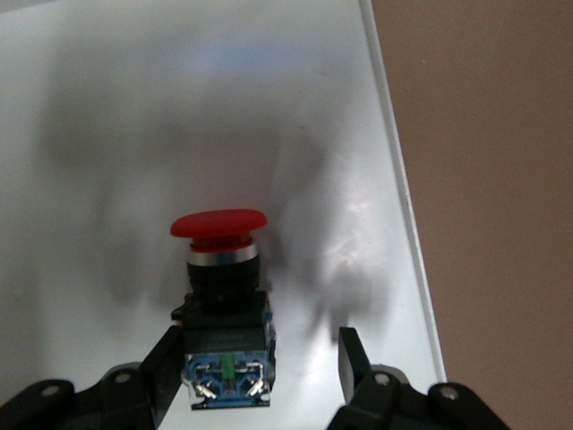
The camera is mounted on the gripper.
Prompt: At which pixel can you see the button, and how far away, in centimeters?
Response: (x=219, y=225), 13.5 cm

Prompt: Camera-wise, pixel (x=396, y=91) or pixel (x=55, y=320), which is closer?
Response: pixel (x=55, y=320)

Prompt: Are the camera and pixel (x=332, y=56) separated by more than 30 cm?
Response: no

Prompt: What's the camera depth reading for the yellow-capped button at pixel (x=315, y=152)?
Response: There isn't a yellow-capped button in this view.

